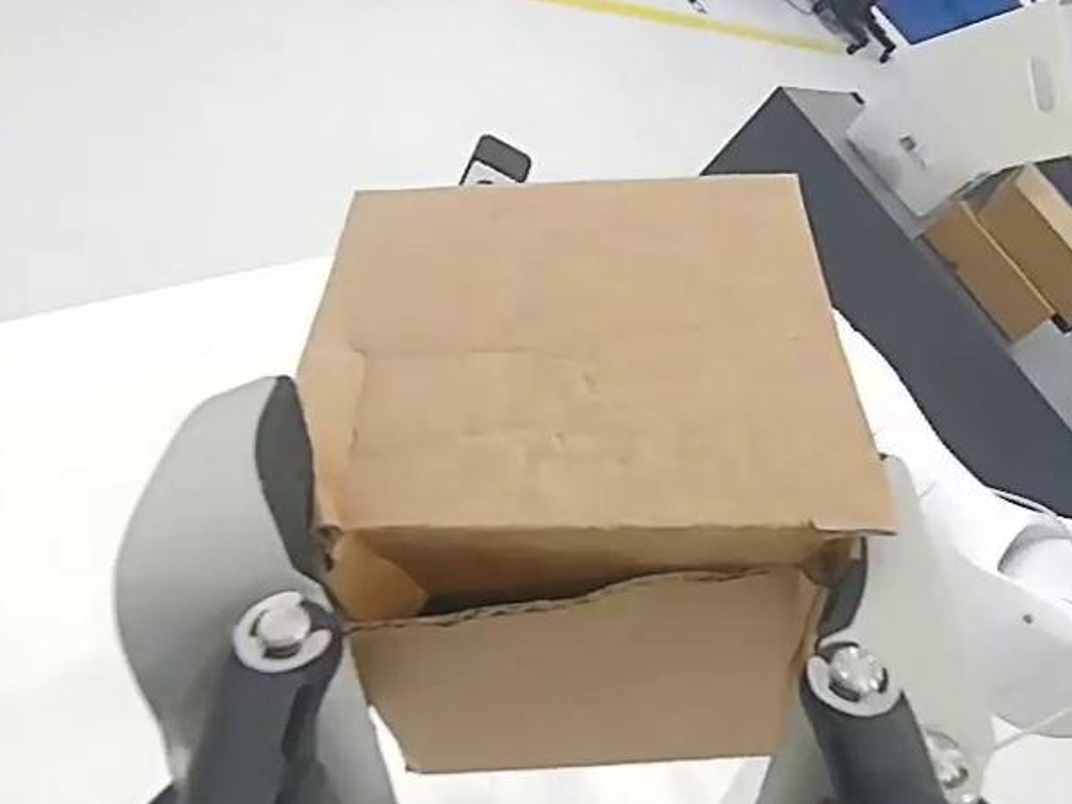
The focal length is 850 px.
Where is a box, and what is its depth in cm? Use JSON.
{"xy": [595, 451], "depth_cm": 11.1}
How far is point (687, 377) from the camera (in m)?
0.118
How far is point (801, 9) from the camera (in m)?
6.308
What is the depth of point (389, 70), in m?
2.356
